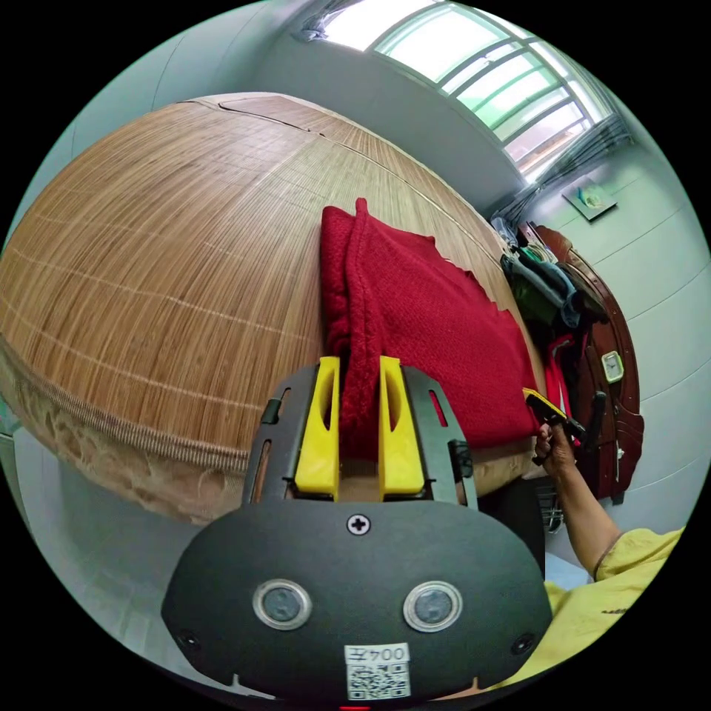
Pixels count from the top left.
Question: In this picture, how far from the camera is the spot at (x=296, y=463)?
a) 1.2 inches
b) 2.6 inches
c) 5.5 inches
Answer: b

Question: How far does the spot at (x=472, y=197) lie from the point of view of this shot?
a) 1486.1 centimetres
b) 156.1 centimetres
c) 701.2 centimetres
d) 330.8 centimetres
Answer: b

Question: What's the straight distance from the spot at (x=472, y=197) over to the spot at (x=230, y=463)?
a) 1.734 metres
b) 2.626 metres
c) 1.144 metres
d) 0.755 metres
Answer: b

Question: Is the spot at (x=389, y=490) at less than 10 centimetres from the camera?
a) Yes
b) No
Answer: a

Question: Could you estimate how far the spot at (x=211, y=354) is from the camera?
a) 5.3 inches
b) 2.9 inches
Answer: a

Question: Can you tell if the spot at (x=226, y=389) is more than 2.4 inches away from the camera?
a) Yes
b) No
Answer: a

